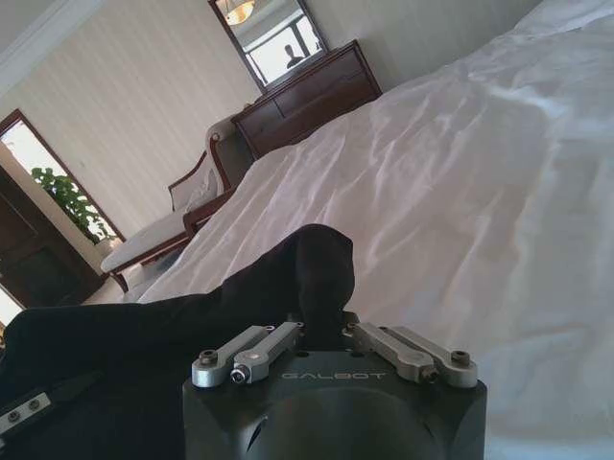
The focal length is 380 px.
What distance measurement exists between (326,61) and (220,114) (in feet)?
4.085

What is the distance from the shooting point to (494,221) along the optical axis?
398 mm

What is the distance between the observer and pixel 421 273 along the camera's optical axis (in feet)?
1.262

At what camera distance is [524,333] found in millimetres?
272

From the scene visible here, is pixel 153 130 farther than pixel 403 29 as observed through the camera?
Yes

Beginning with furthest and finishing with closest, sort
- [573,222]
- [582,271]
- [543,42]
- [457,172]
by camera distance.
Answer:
[543,42], [457,172], [573,222], [582,271]

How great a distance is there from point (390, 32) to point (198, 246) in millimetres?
2909

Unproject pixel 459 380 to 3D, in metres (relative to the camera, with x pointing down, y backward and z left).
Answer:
(0.047, -0.119, -0.050)

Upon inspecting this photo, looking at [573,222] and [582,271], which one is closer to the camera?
[582,271]

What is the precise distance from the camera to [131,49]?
3427mm

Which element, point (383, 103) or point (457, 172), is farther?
point (383, 103)

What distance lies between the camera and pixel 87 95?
12.039 ft

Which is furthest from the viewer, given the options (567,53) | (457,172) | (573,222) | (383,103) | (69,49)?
(69,49)

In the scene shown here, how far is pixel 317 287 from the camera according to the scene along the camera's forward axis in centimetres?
19.5

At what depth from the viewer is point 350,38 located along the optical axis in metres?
3.142

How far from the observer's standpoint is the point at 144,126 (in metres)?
3.736

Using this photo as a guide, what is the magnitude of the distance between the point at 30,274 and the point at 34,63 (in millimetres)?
2169

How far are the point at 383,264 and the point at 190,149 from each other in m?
3.675

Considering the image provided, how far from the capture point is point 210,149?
2.983m

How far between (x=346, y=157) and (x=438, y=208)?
18.58 inches

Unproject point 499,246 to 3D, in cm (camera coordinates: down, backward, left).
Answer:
(1.2, -36.2, -18.9)

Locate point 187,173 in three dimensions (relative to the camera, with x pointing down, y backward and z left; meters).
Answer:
(-0.619, -3.863, 1.185)

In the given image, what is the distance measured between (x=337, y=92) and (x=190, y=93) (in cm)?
148.8
